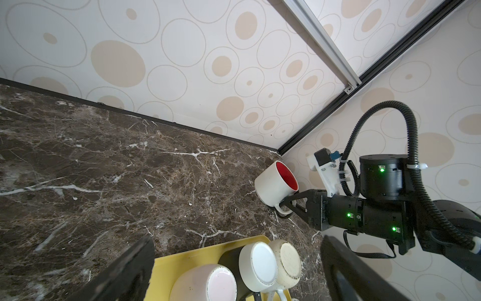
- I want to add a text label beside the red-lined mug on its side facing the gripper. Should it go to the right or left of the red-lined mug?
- left
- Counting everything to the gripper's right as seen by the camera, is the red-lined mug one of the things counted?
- yes
